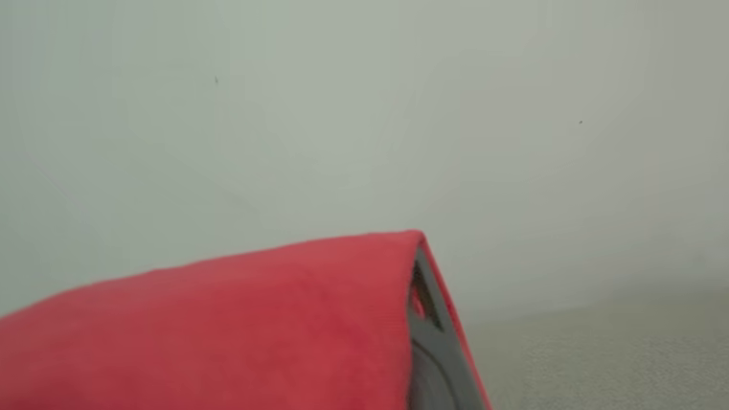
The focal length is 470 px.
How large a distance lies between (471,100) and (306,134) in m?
0.241

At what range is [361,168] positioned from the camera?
668mm

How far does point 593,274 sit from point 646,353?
1.384 ft

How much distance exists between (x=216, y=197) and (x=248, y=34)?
214mm

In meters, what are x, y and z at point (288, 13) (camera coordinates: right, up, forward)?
(-0.094, 0.238, 0.598)

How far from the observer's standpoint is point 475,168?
2.295ft

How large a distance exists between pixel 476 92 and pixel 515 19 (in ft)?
0.365

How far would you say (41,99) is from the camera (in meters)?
0.574

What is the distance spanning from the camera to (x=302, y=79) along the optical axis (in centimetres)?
62.2

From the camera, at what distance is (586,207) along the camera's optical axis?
2.475 ft

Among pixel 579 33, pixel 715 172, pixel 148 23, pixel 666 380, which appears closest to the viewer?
pixel 666 380

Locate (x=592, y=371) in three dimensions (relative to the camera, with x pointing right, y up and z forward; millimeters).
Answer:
(199, -145, 388)

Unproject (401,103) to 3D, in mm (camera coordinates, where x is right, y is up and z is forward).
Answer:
(52, 141, 654)

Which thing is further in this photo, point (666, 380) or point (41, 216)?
point (41, 216)

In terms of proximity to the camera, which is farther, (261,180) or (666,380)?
(261,180)

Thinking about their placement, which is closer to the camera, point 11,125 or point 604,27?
point 11,125

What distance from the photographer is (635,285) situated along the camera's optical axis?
820 mm

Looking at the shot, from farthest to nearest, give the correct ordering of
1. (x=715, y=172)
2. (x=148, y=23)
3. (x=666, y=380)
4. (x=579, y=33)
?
(x=715, y=172), (x=579, y=33), (x=148, y=23), (x=666, y=380)

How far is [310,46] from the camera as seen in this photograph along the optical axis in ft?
2.011

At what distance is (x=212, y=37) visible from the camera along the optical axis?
1.936 feet

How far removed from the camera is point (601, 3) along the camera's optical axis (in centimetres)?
66.0

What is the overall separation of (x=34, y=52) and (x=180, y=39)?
0.161 m

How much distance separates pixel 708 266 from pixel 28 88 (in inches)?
43.99
